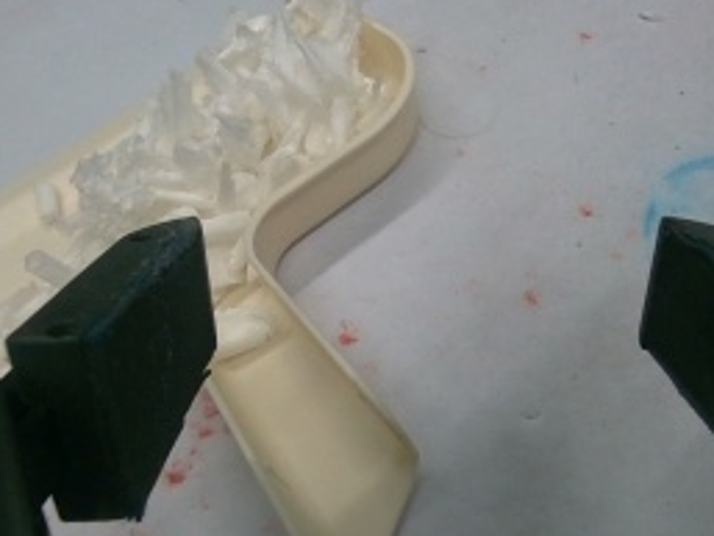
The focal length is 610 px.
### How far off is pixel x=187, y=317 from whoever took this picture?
3.8in

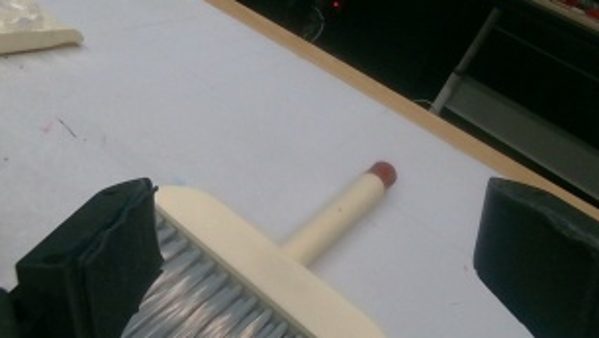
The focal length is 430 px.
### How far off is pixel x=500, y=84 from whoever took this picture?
61.9in

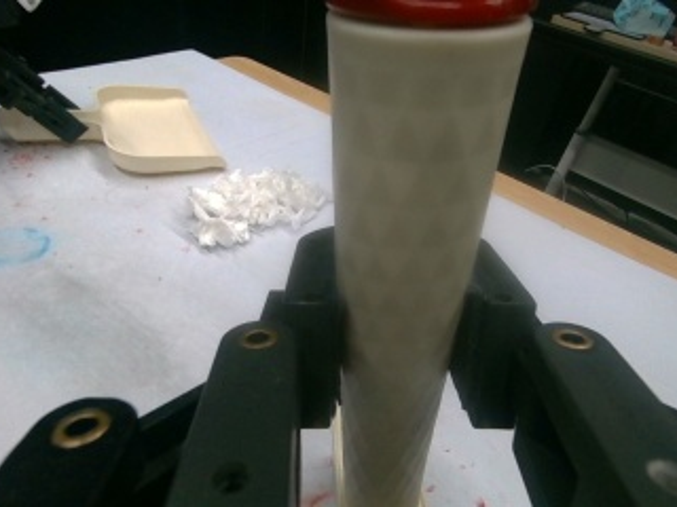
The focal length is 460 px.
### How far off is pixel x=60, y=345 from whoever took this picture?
10.9in

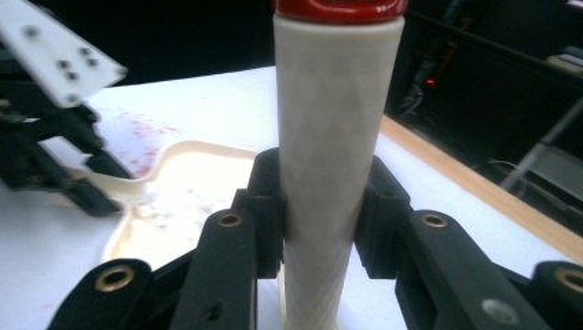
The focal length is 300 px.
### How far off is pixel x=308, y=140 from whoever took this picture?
2.7in

